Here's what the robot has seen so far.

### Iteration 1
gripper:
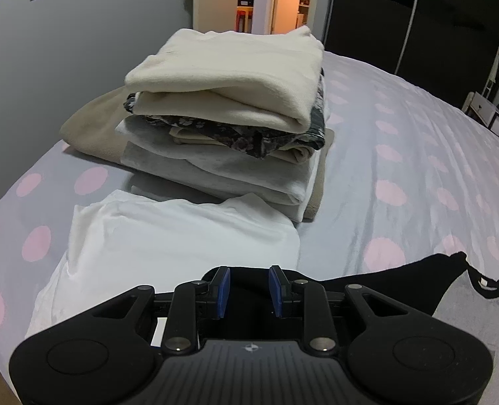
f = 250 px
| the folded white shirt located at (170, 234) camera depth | 0.27 meters |
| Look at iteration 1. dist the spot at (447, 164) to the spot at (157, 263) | 0.76 meters |
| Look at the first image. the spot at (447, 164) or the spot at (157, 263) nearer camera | The spot at (157, 263) |

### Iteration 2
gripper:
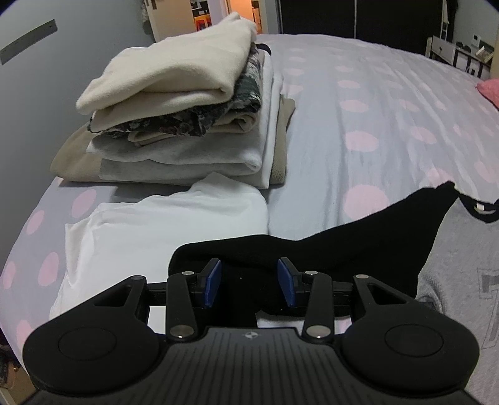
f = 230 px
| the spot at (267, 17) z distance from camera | 1.94 meters |
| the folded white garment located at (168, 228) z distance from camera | 0.26 meters |
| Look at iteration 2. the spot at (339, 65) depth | 0.71 meters |
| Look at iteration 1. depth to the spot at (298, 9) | 3.31 meters |
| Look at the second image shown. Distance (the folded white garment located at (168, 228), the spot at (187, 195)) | 0.05 meters |
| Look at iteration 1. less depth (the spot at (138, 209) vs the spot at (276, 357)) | The spot at (276, 357) |
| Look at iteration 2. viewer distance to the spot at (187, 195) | 0.29 meters |
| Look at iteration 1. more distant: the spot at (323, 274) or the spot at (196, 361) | The spot at (323, 274) |
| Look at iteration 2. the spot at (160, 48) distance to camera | 0.26 meters |
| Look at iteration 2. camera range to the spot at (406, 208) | 0.28 meters |
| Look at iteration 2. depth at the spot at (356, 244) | 0.25 meters |
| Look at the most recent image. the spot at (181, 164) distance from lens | 0.29 meters |
